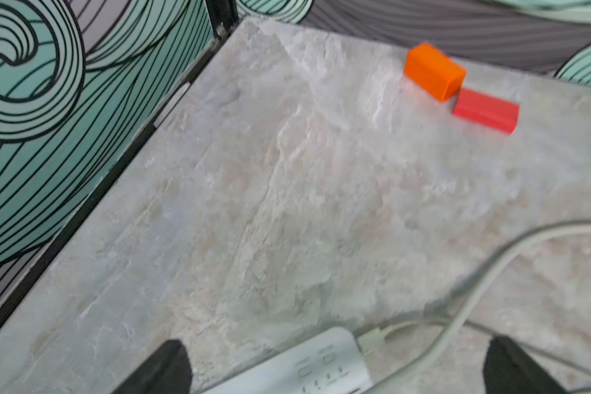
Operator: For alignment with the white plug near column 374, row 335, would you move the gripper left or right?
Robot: right
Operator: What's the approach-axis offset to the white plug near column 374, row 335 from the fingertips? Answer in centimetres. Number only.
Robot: 9.4
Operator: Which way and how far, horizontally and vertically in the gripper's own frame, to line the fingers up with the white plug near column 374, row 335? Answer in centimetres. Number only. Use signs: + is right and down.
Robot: (2.7, 11.6)
